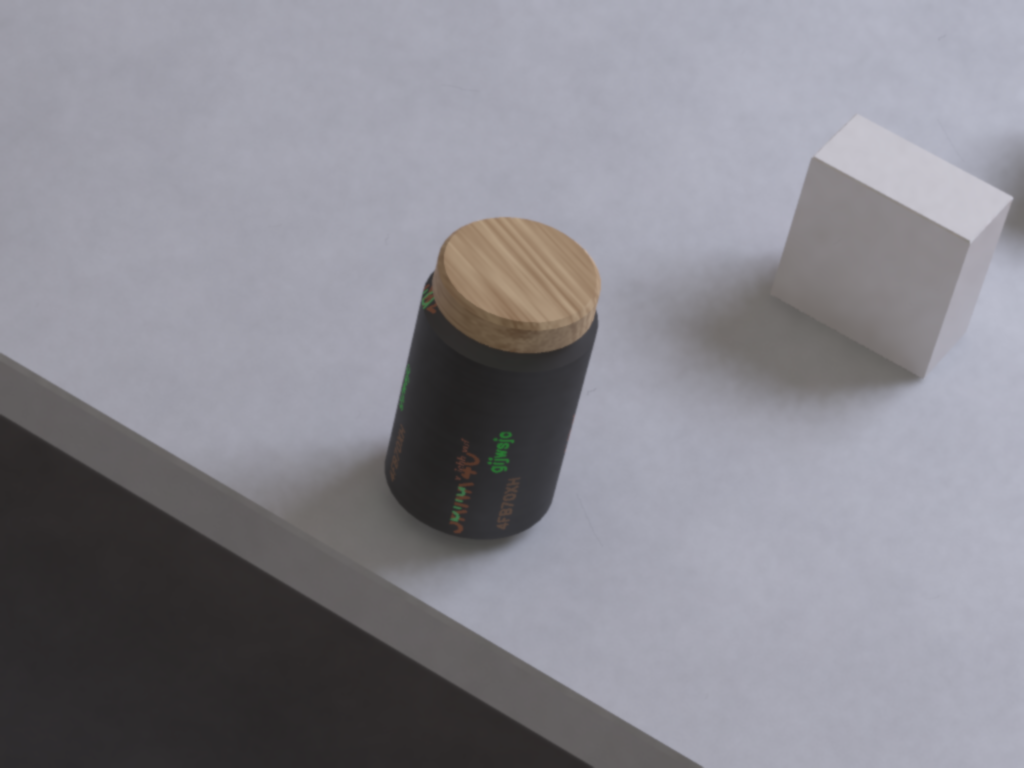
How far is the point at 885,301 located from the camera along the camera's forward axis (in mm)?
1610

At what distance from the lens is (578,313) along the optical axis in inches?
56.85

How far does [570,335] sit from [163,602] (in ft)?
3.08

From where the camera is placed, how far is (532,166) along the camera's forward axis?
65.89 inches

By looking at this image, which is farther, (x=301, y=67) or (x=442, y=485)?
(x=301, y=67)

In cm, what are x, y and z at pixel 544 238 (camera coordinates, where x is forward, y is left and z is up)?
(146.9, -1.2, 5.2)

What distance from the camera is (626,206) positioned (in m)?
1.67

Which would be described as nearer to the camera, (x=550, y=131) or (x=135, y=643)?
(x=550, y=131)

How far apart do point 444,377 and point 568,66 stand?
30.2 centimetres

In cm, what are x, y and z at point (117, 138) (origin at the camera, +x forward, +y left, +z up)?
(163.9, 15.9, 9.9)

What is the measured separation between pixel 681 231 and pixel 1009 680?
0.842 ft

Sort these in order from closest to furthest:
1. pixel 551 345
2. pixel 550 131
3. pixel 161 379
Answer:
pixel 551 345, pixel 161 379, pixel 550 131

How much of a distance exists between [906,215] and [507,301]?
0.695ft

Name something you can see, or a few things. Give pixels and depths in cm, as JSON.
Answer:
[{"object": "box", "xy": [890, 245], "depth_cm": 159.4}]

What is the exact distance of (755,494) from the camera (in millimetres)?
1556

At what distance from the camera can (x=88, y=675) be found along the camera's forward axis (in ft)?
7.54

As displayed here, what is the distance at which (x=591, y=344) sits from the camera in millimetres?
1463

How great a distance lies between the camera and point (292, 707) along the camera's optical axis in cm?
230.8
